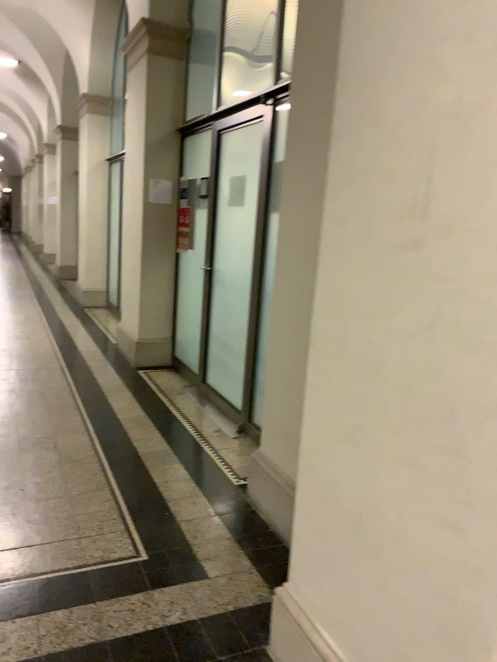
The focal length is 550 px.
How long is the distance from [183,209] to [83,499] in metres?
3.01

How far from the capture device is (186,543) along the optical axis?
2.37 metres

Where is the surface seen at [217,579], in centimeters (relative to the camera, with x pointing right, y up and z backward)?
(-12, -99, -213)

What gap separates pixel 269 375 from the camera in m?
3.24

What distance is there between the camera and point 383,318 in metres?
1.33

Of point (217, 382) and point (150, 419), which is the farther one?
point (217, 382)

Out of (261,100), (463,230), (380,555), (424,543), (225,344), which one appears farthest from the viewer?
(225,344)

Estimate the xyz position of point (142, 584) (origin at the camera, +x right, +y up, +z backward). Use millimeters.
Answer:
(-398, -987, -2078)

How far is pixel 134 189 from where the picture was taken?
16.3 feet

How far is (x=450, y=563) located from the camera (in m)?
1.12

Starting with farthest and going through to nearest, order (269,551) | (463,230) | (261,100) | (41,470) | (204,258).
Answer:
(204,258) → (261,100) → (41,470) → (269,551) → (463,230)

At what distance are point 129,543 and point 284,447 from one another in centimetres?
81

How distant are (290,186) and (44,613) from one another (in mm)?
1953

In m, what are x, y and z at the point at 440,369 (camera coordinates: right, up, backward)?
(0.40, -0.10, -1.14)

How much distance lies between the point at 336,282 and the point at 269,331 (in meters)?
1.90

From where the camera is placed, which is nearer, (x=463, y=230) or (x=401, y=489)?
(x=463, y=230)

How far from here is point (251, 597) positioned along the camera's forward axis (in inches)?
80.4

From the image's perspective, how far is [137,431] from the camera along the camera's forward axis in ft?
11.6

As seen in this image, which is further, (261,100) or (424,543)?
(261,100)

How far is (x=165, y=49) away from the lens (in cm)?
489

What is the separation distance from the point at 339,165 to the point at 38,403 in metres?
3.14

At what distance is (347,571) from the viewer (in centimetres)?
147

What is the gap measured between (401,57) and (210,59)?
12.3 ft
